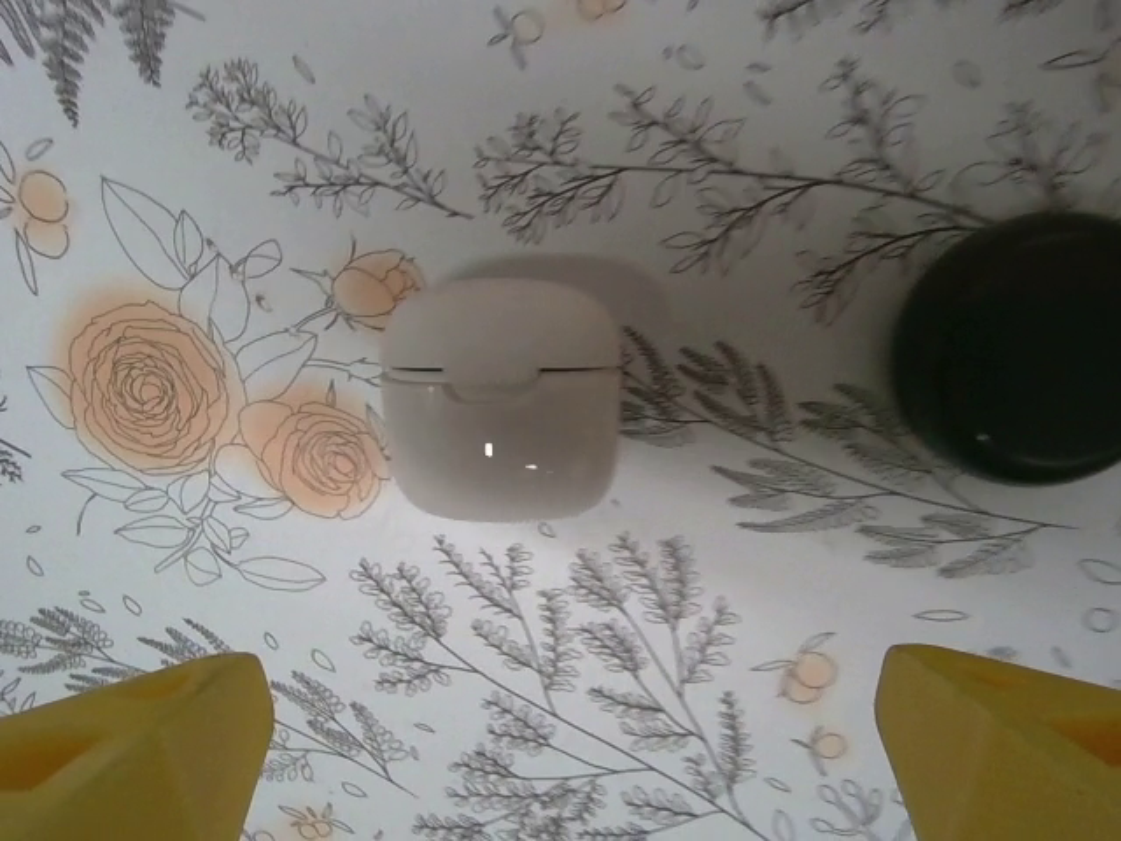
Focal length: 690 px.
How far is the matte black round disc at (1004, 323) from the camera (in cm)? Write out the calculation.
Physical span ≈ 4.6 cm
Opposite edges: (1004, 221), (1004, 480)
Span in the image = 480 − 221 = 259 px
Depth = focal length × physical span / span in the image = 690 × 4.6 / 259 = 12.3 cm
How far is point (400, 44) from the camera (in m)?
0.129
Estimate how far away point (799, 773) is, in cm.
16.0
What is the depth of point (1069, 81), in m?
0.122
